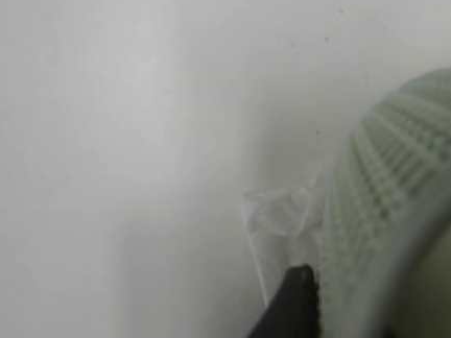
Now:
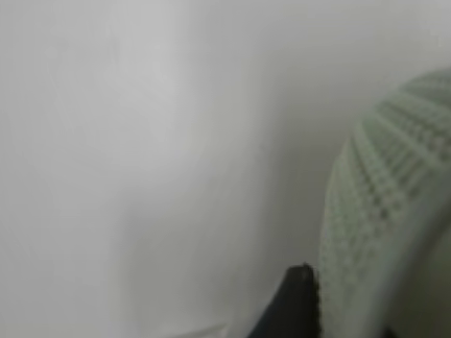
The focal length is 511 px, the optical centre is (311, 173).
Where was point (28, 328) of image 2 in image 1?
[128, 178]
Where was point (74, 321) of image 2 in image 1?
[172, 173]
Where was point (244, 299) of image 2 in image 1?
[334, 156]
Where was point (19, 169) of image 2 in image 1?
[125, 15]
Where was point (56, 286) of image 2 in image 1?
[157, 136]
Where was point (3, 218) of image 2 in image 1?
[109, 65]
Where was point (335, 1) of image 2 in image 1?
out of view
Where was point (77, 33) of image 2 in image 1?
out of view
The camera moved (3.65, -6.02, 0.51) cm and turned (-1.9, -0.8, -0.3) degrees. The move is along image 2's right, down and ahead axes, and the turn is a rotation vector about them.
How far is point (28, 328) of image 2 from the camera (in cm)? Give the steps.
In image 1: (128, 178)
Lens distortion: small
Corrected for the turn = (128, 178) rotated by (1.9, 0.8, 0.3) degrees = (136, 160)
Parallax in y = 160 - 328 = -168 px
Pixels from centre = 160 - 173 = -13 px
Depth = (focal length * move down - pixels from centre * move ahead) / parallax = (511 * (-6.02) - (-13) * 0.51) / (-168) = (-3076.22 - (-6.63)) / (-168) = -3069.59 / (-168) = 18.3 cm
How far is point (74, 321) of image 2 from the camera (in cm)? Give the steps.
In image 1: (172, 173)
Lens distortion: small
Corrected for the turn = (172, 173) rotated by (1.9, 0.8, 0.3) degrees = (180, 155)
Parallax in y = 155 - 321 = -166 px
Pixels from centre = 155 - 173 = -18 px
Depth = (focal length * move down - pixels from centre * move ahead) / parallax = (511 * (-6.02) - (-18) * 0.51) / (-166) = (-3076.22 - (-9.18)) / (-166) = -3067.04 / (-166) = 18.5 cm
